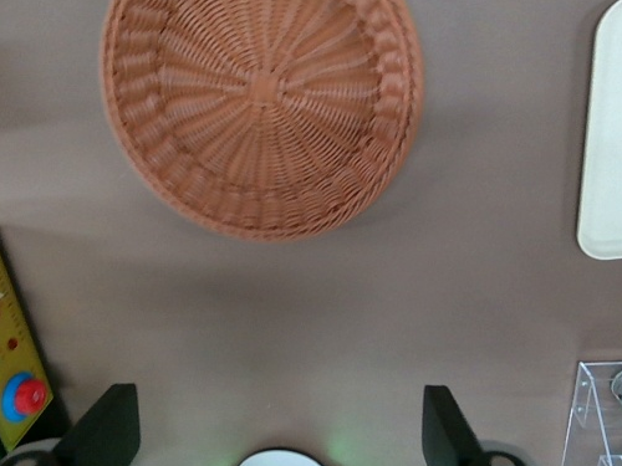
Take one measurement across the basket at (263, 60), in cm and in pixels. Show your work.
Real span ≈ 28.7 cm
Edges: (103, 86), (422, 86)
Span in pixels = 422 − 103 = 319 px
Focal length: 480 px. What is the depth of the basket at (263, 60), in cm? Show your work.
Depth = focal length × real span / span in pixels = 480 × 28.7 / 319 = 43.2 cm
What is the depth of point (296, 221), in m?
0.496
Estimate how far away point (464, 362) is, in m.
0.607
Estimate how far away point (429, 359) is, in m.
0.609
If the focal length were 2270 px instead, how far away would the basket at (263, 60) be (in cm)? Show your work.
Depth = focal length × real span / span in pixels = 2270 × 28.7 / 319 = 204.2 cm
